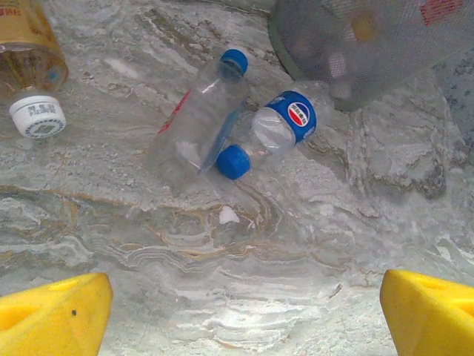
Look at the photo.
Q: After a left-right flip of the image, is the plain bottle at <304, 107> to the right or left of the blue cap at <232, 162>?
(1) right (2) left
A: 2
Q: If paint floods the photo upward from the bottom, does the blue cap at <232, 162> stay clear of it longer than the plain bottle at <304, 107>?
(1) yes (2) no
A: 2
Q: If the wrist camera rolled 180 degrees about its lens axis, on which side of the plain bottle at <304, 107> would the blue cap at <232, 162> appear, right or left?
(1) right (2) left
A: 1
